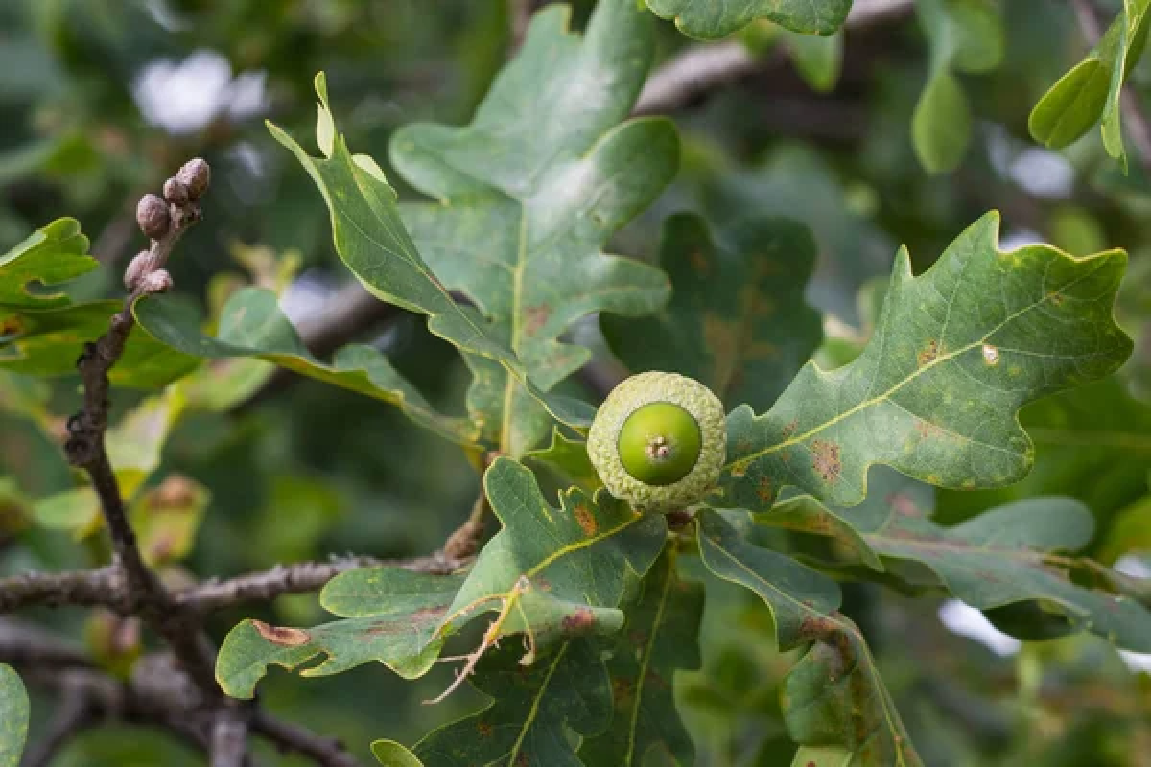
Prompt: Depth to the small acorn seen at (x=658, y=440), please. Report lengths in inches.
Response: 9.4 in

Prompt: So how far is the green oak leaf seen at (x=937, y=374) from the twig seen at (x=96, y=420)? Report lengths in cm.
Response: 11.0 cm

